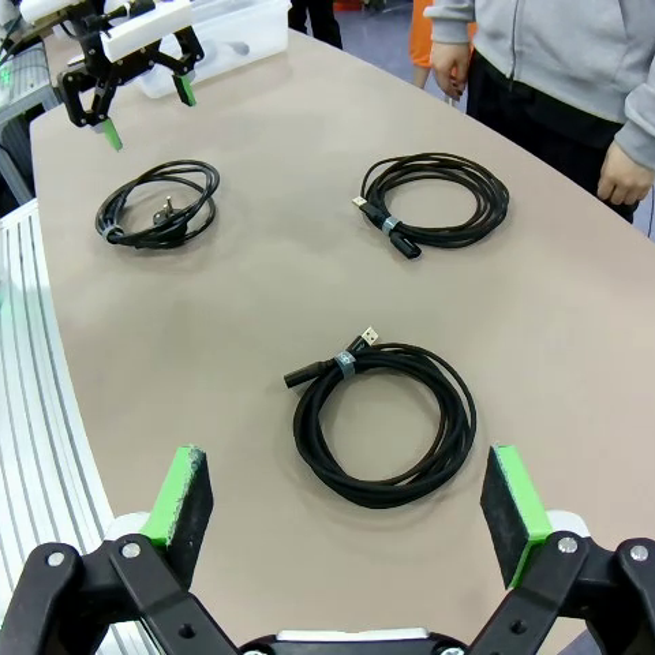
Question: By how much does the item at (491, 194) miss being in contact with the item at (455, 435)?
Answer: Around 10.5 cm

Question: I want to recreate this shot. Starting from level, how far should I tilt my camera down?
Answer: Around 52 degrees

